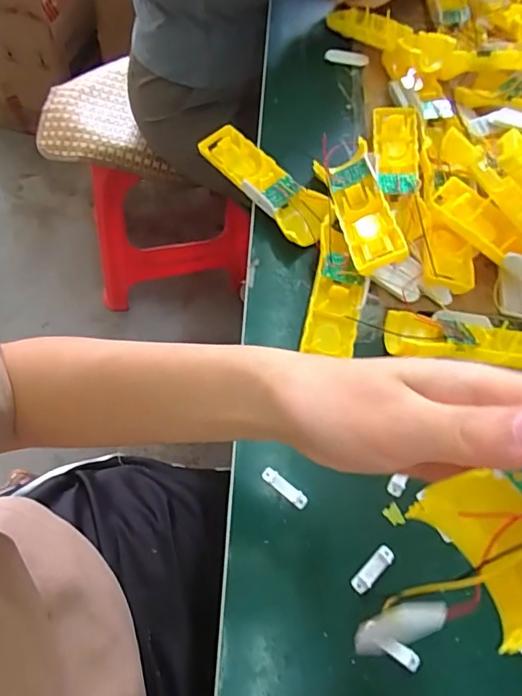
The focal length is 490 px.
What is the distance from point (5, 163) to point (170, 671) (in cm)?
148.2

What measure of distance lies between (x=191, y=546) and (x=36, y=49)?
1347mm

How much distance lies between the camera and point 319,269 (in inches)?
17.27

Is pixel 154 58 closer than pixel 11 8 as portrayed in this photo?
Yes

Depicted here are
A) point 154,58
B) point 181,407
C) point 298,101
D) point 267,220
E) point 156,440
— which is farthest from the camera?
point 154,58

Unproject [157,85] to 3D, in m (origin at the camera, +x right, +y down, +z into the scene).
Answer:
(-0.165, -0.411, 0.761)

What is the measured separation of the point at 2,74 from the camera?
4.386 feet

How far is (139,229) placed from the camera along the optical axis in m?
1.36

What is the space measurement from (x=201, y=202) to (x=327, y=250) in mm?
1106

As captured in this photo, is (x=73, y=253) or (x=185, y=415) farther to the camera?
(x=73, y=253)

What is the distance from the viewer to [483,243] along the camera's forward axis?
44.4 cm

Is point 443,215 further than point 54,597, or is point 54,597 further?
point 443,215

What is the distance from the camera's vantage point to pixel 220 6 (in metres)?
0.68

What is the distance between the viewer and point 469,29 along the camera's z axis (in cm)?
58.1

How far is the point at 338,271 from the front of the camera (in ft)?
1.41

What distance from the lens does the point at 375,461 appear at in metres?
0.18

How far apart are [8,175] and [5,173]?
1.5 centimetres

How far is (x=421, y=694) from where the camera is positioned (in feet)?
1.09

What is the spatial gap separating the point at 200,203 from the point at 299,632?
1300mm

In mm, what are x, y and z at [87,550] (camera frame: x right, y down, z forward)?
(-150, 173, 409)

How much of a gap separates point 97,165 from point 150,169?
0.10 m

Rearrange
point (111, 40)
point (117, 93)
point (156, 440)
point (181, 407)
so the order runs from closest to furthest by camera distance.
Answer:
point (181, 407), point (156, 440), point (117, 93), point (111, 40)

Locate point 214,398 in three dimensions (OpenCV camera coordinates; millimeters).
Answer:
(-23, 25, 241)
